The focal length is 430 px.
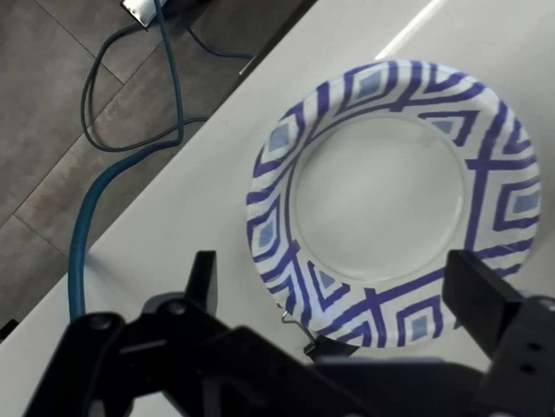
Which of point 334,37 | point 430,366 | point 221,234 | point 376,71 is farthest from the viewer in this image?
point 221,234

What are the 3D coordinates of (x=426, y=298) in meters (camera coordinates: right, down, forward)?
(0.088, 0.053, 0.257)

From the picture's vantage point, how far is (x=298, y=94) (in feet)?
0.768

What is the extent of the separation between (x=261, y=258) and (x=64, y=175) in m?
1.021

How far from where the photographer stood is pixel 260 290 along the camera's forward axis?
0.866 feet

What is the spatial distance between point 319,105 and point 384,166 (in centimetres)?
6.8

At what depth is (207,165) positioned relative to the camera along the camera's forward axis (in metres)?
0.240

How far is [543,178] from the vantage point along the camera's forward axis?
0.257m

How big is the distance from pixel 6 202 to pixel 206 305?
118.3cm

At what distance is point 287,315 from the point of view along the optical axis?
10.63 inches

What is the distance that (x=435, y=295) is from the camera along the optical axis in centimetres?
25.6

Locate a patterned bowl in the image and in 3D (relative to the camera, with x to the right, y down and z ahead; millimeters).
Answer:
(390, 199), at (66, -5, 254)

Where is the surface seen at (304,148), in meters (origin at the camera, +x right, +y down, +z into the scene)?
(0.014, -0.032, 0.229)

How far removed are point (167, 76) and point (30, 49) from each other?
329 millimetres

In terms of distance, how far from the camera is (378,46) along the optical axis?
231 mm

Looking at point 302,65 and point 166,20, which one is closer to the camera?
point 302,65

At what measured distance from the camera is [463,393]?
88mm

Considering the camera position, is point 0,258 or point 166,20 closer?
point 166,20
